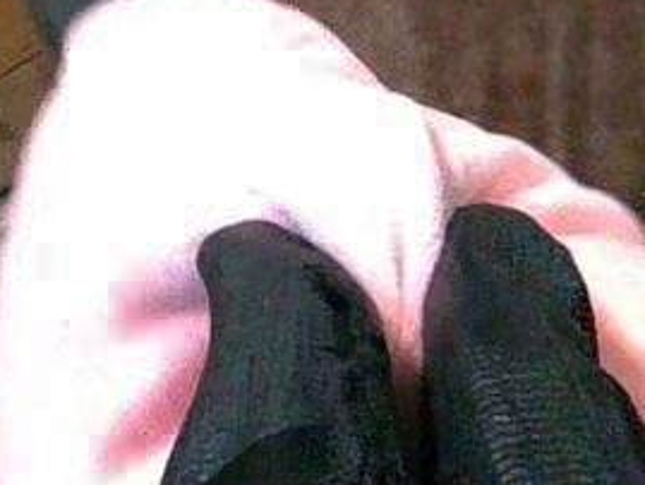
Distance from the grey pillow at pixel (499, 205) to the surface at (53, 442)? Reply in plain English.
I can't spot any grey pillow.
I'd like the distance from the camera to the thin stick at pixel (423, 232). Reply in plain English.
I don't see a thin stick.
Range to the pink fabric at pixel (178, 121)? Reply in plain English.
Looks like 121 mm.
Can you tell if the surface at (509, 411) is closer to the camera than the surface at (94, 202)? Return a boolean.
true
